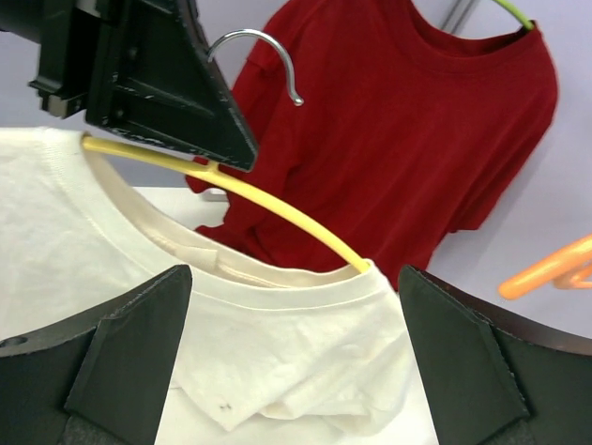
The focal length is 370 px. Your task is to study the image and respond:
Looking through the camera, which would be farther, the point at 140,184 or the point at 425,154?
the point at 140,184

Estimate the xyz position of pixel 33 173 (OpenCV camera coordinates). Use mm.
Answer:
(-150, -28, 208)

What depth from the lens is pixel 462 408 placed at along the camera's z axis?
0.09 meters

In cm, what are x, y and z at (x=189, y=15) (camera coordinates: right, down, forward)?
(-5.0, -9.8, 17.3)

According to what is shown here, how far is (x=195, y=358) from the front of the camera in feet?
1.12

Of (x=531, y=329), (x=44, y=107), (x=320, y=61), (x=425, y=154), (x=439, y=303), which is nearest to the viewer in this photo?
(x=531, y=329)

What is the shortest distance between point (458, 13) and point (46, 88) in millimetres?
736

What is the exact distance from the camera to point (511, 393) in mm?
72

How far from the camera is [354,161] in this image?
0.49 meters

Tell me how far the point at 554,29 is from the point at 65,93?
0.68 m

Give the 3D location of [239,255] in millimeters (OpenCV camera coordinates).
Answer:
(-41, 24, 268)

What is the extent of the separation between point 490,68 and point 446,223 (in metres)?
0.23

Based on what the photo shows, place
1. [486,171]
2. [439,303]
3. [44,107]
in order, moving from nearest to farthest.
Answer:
1. [439,303]
2. [44,107]
3. [486,171]

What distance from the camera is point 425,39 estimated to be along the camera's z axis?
428mm

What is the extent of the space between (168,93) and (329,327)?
0.642 feet

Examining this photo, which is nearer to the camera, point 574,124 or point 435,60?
point 435,60

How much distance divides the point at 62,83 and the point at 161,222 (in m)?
0.11

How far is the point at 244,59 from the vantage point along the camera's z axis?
61.3 centimetres

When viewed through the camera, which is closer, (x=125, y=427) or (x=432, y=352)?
(x=125, y=427)

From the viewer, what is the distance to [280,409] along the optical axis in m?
0.36

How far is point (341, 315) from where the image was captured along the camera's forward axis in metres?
0.28

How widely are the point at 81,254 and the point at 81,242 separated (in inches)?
0.42

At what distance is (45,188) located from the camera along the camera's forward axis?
21.3 centimetres
